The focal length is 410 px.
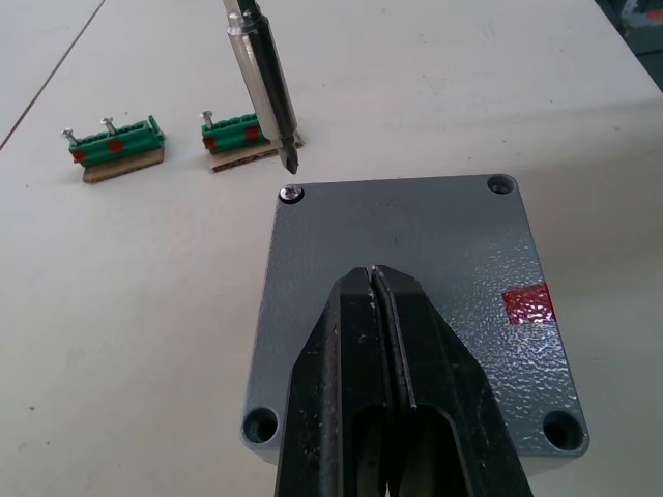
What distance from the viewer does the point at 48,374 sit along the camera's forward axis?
0.159 metres

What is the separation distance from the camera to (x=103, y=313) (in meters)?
0.172

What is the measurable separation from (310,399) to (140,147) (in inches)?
8.20

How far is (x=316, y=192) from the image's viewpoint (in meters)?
0.126

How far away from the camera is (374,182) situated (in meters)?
0.126

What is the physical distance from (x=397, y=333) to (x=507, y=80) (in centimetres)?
21.8

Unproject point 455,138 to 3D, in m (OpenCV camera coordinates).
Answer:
(0.062, -0.057, 0.213)

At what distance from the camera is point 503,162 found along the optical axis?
0.201m

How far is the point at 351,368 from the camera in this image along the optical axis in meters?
0.063

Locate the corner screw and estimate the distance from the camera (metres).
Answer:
(291,192), 0.126 metres

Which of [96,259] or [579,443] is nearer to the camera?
[579,443]

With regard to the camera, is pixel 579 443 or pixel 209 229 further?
pixel 209 229

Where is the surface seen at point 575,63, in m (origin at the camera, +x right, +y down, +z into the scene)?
(0.141, -0.108, 0.239)

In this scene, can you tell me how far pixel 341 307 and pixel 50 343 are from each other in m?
0.152

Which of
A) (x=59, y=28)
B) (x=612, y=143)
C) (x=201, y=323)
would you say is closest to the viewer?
(x=201, y=323)

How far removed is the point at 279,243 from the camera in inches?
4.60

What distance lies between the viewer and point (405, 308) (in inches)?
3.09

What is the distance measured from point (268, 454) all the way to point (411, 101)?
0.202 m
